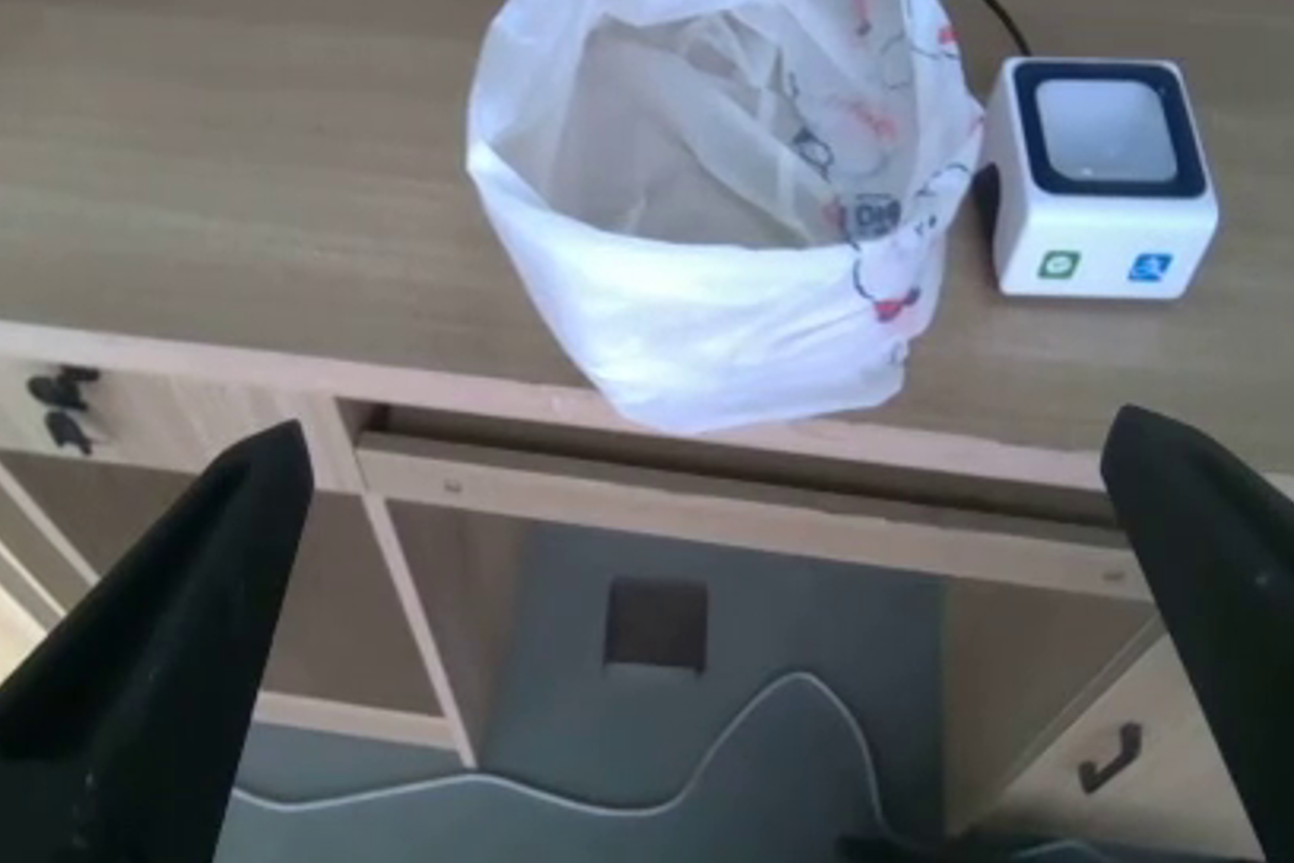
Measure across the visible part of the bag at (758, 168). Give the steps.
Actual size ≈ 22.1 cm
Endpoints: (467, 168), (968, 168)
Apparent size = 968 − 467 = 501 px
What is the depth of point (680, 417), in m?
0.46
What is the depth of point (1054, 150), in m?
0.51
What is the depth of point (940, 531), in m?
0.57
